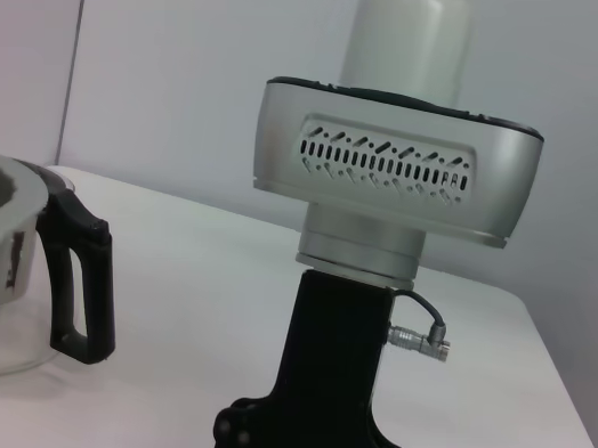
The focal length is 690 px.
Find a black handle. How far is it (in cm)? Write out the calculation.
Position in the image: (73, 283)
Edge pixels: (63, 183), (92, 363)
Size in pixels = √((92 − 63)² + (363 − 183)²) = 182 px
Physical size ≈ 11.4 cm
Depth = focal length × physical size / size in pixels = 690 × 11.4 / 182 = 43.2 cm
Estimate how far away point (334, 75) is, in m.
0.800
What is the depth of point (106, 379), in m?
0.461
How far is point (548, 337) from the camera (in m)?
0.849
